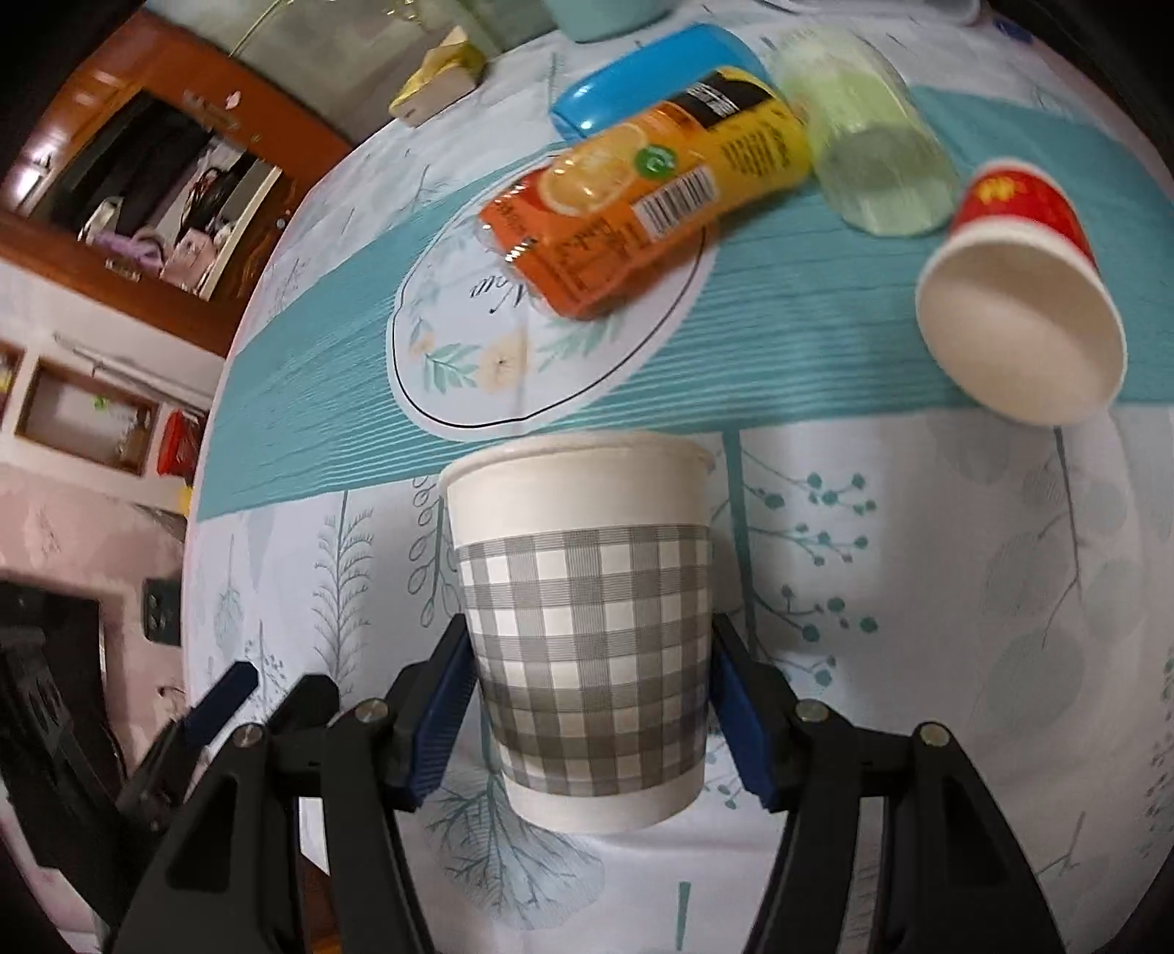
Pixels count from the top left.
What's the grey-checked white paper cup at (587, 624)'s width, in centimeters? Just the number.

5.6

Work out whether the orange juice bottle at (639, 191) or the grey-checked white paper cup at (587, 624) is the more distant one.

orange juice bottle

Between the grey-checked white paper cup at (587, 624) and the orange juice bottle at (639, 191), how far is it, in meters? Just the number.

0.135

